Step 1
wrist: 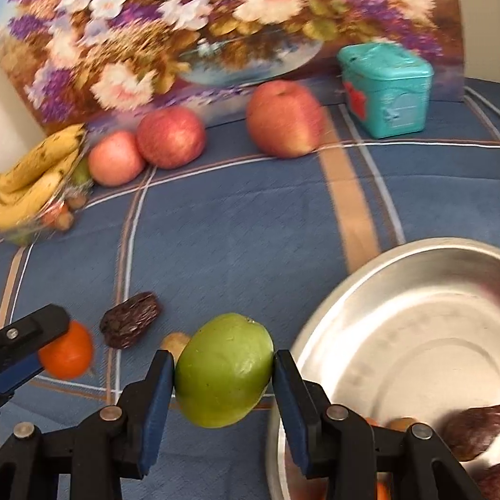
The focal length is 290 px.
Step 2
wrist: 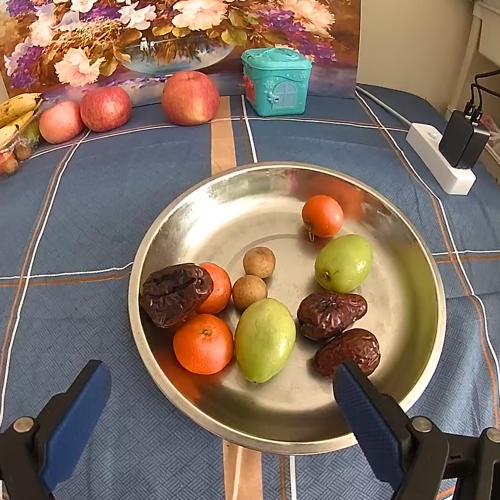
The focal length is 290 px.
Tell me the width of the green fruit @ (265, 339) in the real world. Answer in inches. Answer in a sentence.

The green fruit @ (265, 339) has a width of 1.5 inches.

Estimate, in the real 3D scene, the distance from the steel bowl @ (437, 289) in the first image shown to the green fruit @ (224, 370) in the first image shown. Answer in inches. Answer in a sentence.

The steel bowl @ (437, 289) in the first image shown and the green fruit @ (224, 370) in the first image shown are 6.4 inches apart.

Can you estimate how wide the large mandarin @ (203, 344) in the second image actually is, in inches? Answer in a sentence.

Measured across, the large mandarin @ (203, 344) in the second image comes to 1.5 inches.

